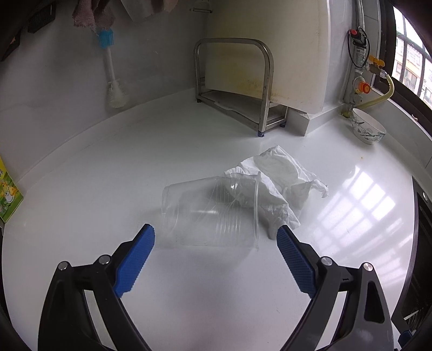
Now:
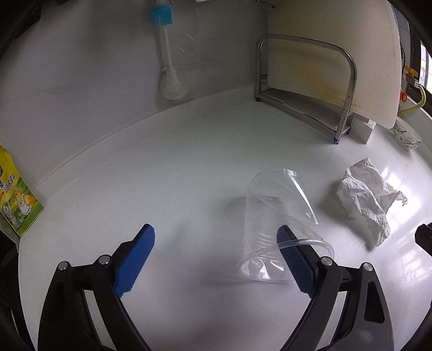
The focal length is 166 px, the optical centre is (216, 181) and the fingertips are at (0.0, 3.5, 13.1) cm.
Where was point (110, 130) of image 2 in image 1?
[71, 135]
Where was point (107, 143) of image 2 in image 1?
[68, 145]
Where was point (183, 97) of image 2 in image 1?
[125, 104]
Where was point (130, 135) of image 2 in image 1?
[85, 138]
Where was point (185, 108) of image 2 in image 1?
[129, 113]
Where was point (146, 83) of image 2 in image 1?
[96, 95]
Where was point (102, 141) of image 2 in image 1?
[64, 144]
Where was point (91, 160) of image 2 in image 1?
[56, 159]
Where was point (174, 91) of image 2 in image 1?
[117, 101]
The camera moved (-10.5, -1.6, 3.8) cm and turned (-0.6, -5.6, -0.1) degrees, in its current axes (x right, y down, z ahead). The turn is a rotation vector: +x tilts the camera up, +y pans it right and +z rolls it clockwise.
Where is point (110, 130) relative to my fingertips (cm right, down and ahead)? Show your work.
Match in image 1: (71, 135)
Lens distortion: too large to triangulate
Depth ≈ 23.8 cm
Right of the camera ≈ -18.5 cm
Down from the camera ≈ -8.9 cm
Offset = (right, down, depth) − fingertips = (-18.5, -8.9, 23.8) − (0.0, 3.5, 13.1) = (-18.5, -12.4, 10.7) cm
Between the fingers? no
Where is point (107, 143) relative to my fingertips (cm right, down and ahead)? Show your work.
Match in image 1: (68, 145)
Lens distortion: too large to triangulate
Depth ≈ 24.1 cm
Right of the camera ≈ -19.0 cm
Down from the camera ≈ -6.6 cm
Offset = (right, down, depth) − fingertips = (-19.0, -6.6, 24.1) − (0.0, 3.5, 13.1) = (-19.0, -10.1, 11.0) cm
Between the fingers? no
